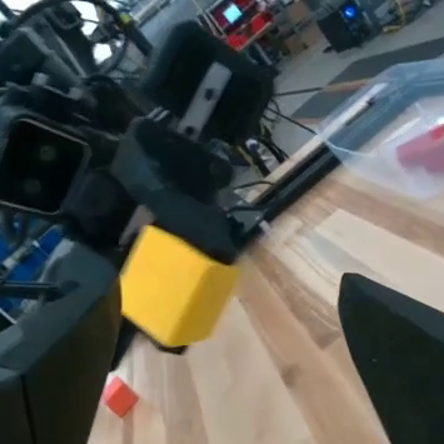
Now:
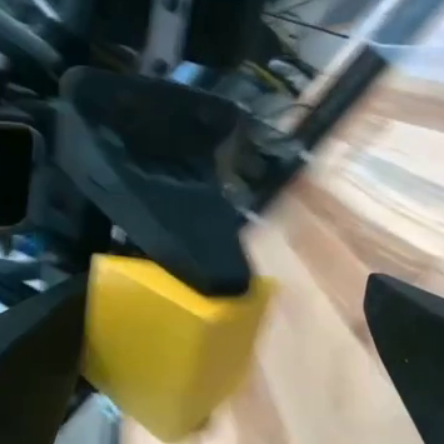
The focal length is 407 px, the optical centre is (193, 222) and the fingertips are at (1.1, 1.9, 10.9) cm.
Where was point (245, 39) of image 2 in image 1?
[249, 124]
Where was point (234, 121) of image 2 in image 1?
[231, 177]
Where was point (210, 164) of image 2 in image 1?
[212, 200]
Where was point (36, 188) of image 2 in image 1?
[75, 187]
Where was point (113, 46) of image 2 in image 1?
[146, 106]
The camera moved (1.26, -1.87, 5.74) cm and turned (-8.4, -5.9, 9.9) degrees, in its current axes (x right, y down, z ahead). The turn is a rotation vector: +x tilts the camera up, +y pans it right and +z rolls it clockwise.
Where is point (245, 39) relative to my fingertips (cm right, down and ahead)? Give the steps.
Match in image 1: (249, 124)
Lens distortion: too large to triangulate
Depth by eye ~ 13.7 cm
Right of the camera = (x - centre x) * depth / focal length = (245 - 193) * 13.7 / 407 = 1.8 cm
Down from the camera = (y - centre y) * depth / focal length = (39 - 222) * 13.7 / 407 = -6.2 cm
Offset = (right, down, depth) - fingertips = (1.8, -6.2, 13.7) - (1.1, 1.9, 10.9) = (0.7, -8.1, 2.8) cm
Would closing now pinch that exact spot? no
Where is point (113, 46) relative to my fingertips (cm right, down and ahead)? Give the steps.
Match in image 1: (146, 106)
Lens distortion: small
Without the rotation = (146, 106) rotated by (8.4, 5.9, -9.9) degrees = (161, 47)
Parallax in x = 161 - 113 = 48 px
Pixels from centre = 161 - 193 = -32 px
Depth = (focal length * move right - pixels from centre * move ahead) / parallax = (407 * 1.26 - (-32) * 5.74) / 48 = (512.82 - (-183.68)) / 48 = 696.5 / 48 = 14.5 cm
Right of the camera = (x - centre x) * depth / focal length = (113 - 193) * 14.5 / 407 = -2.9 cm
Down from the camera = (y - centre y) * depth / focal length = (46 - 222) * 14.5 / 407 = -6.3 cm
Offset = (right, down, depth) - fingertips = (-2.9, -6.3, 14.5) - (1.1, 1.9, 10.9) = (-4.0, -8.2, 3.6) cm
Would closing now pinch that exact spot? no
